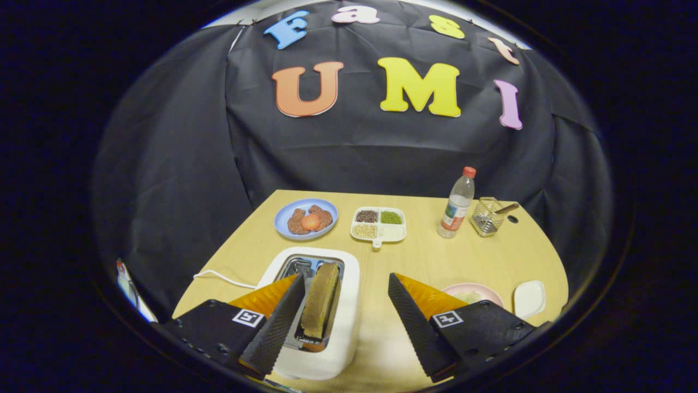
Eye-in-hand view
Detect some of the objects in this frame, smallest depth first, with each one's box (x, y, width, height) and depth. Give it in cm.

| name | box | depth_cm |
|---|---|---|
| clear plastic bottle | [437, 166, 39, 72] | 38.2 |
| metal wire basket | [470, 197, 36, 40] | 43.5 |
| white divided tray | [350, 206, 57, 42] | 47.6 |
| brown cooked meat | [287, 209, 23, 26] | 48.8 |
| yellow letter | [378, 57, 83, 60] | 51.2 |
| blue plate | [274, 199, 64, 42] | 51.9 |
| brown cooked meat | [309, 205, 24, 26] | 52.9 |
| orange letter | [272, 62, 72, 55] | 60.9 |

